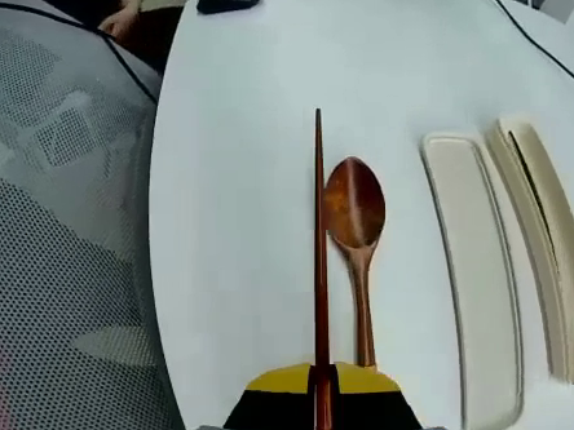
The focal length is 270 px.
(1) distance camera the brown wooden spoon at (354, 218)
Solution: roughly 16.1 cm
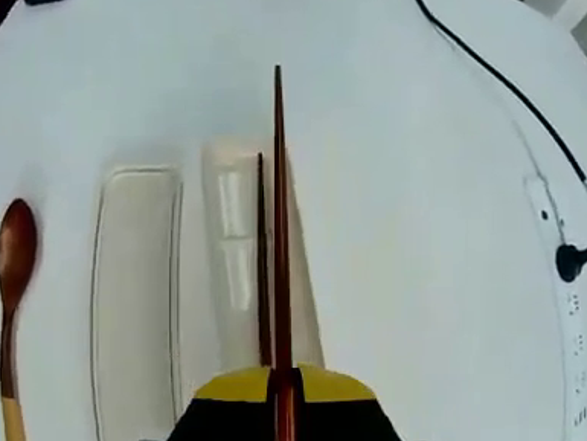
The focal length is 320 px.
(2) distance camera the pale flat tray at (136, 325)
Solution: roughly 16.0 cm
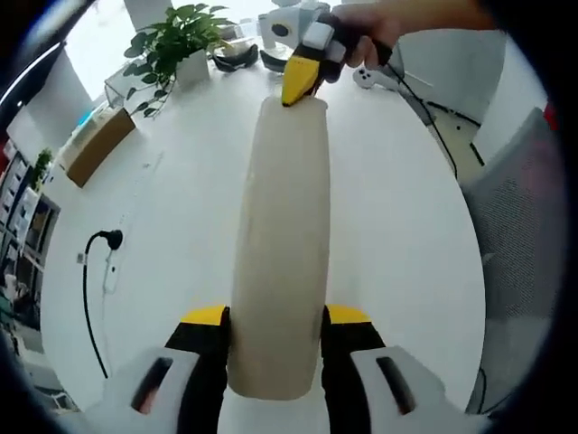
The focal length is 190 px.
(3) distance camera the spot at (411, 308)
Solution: roughly 15.7 cm
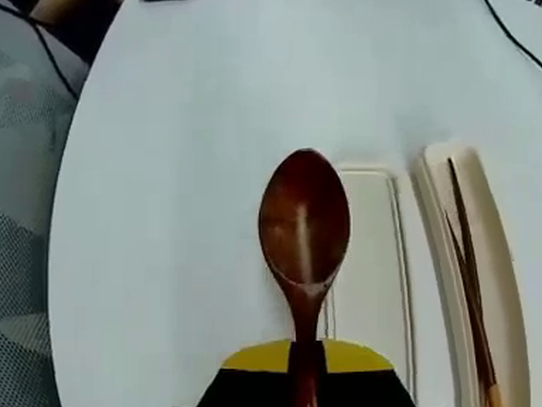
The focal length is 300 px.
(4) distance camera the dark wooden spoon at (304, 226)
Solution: roughly 13.4 cm
